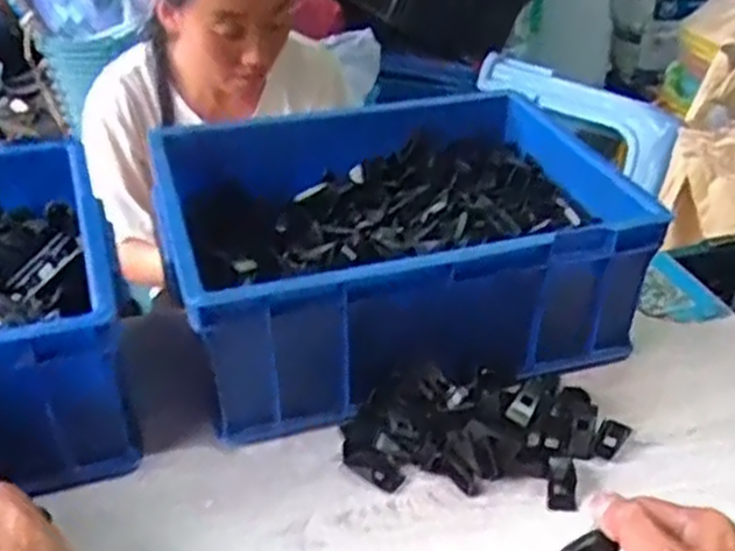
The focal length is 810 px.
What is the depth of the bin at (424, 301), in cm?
66.4
